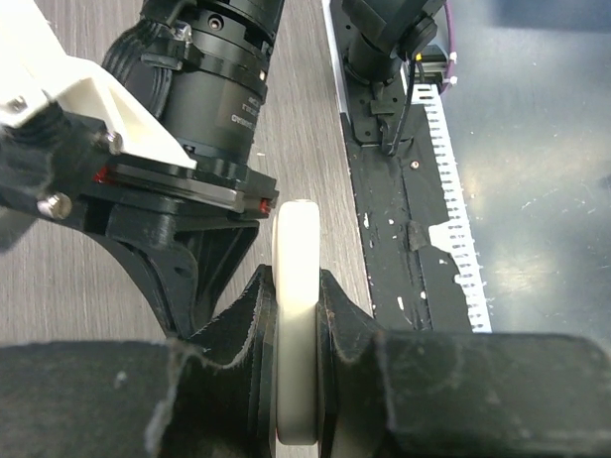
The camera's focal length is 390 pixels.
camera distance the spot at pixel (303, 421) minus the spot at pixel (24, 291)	-26.1 cm
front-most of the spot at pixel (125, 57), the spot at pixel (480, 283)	the spot at pixel (125, 57)
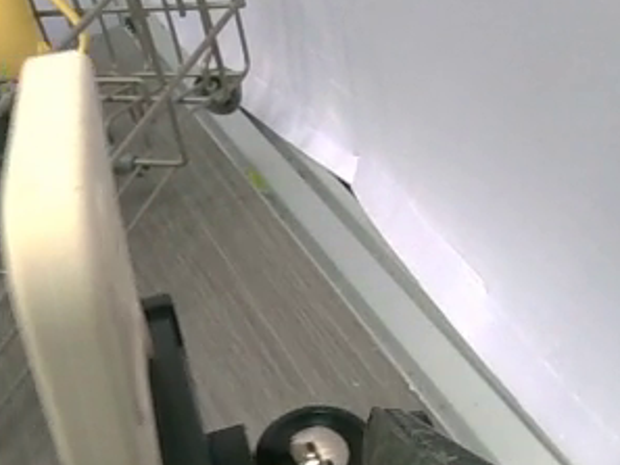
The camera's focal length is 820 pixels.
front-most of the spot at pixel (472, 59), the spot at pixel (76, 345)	the spot at pixel (76, 345)
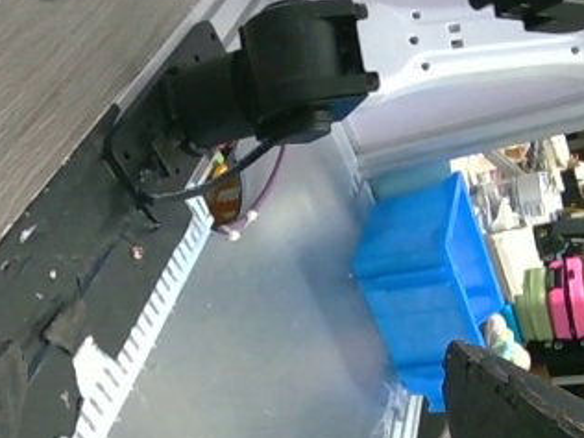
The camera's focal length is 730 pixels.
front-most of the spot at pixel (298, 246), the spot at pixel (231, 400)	the spot at pixel (231, 400)
